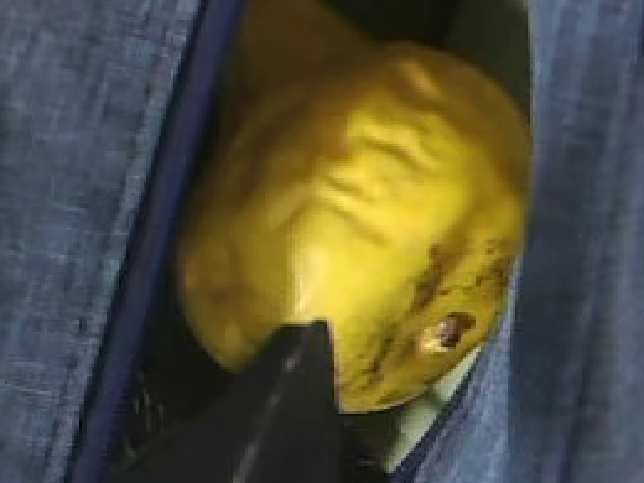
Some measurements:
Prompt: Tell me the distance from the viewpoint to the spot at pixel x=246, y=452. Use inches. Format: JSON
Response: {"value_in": 3.7}

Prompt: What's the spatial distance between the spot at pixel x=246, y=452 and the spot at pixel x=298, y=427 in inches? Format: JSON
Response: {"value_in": 0.4}

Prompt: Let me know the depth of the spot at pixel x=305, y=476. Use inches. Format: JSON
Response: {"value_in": 4.2}

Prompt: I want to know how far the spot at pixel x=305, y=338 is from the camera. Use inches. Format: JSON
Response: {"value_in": 4.5}

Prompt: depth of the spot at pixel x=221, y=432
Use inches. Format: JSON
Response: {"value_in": 3.9}

